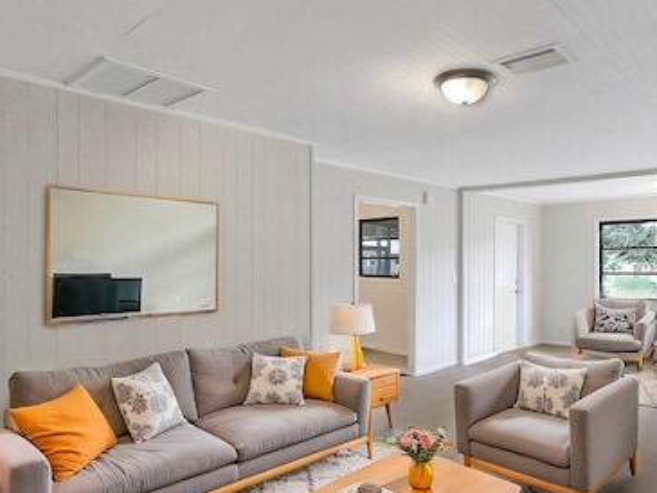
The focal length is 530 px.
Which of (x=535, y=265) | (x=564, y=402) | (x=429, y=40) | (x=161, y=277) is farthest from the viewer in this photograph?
(x=535, y=265)

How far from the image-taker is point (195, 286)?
13.0 ft

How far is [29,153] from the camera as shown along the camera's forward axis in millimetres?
3301

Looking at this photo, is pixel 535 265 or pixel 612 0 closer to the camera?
pixel 612 0

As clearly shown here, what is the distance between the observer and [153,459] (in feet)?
9.42

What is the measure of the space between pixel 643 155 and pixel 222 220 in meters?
3.76

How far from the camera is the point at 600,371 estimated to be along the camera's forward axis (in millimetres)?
3180

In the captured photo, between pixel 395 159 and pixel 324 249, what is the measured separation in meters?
1.11

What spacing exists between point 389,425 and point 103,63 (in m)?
3.34

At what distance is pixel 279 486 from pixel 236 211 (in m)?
2.00

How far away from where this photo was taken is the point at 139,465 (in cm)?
281

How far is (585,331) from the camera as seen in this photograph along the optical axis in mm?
6910

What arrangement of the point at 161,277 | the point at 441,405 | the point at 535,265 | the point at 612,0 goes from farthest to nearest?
the point at 535,265 > the point at 441,405 > the point at 161,277 > the point at 612,0

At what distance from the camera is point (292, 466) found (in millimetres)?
3363

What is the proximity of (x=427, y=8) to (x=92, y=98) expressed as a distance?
7.55ft

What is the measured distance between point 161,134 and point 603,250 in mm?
6752

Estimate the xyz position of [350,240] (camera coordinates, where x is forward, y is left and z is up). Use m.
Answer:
(5.46, -0.25, 0.06)

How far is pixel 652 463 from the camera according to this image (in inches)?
134

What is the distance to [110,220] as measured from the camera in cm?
358

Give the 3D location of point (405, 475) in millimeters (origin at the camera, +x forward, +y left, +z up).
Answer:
(2574, -390, -1132)

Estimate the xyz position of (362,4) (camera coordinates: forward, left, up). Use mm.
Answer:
(2133, -147, 963)

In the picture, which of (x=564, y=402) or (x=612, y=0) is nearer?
(x=612, y=0)
